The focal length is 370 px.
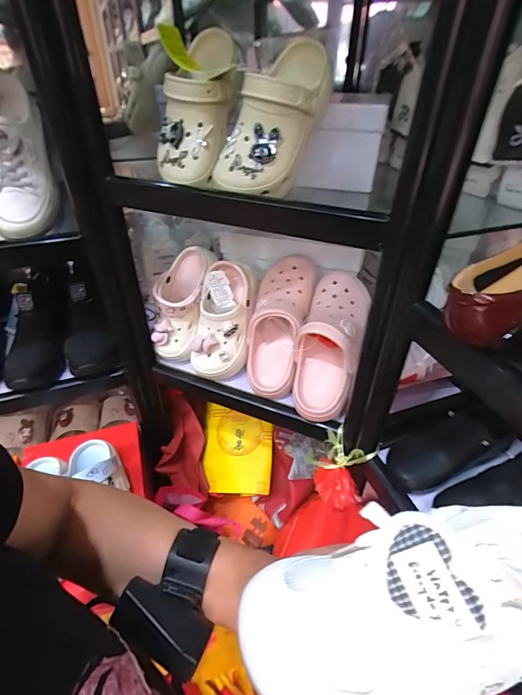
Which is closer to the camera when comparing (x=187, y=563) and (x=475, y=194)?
(x=187, y=563)

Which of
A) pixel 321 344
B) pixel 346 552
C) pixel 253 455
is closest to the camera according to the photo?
pixel 346 552

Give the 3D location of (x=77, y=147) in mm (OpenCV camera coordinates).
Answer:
(-246, -268, 489)

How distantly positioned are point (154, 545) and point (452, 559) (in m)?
0.226

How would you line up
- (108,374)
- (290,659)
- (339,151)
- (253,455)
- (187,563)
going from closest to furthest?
(290,659) → (187,563) → (339,151) → (108,374) → (253,455)

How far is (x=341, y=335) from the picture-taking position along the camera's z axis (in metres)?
0.585

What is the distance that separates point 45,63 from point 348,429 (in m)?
0.624

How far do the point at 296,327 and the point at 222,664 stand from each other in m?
0.770

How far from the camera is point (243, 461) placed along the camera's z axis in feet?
2.749

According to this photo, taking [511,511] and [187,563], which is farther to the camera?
[187,563]

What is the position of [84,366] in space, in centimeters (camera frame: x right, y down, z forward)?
(-33.0, 3.5, 68.4)

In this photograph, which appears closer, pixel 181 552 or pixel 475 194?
pixel 181 552

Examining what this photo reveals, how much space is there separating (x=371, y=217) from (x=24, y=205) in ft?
1.674

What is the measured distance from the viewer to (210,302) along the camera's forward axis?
70.4cm

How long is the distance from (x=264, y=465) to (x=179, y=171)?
23.87 inches

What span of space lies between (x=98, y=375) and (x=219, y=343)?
24.9cm

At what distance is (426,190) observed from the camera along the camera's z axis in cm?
35.8

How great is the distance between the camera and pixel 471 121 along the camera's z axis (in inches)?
12.09

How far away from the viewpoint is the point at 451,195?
0.350 metres

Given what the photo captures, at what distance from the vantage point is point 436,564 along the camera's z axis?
19.7 centimetres

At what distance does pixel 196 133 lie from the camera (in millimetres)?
492

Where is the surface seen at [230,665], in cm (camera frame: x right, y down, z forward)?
(-6.6, 69.9, 80.2)

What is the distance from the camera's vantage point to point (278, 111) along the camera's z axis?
0.449 m
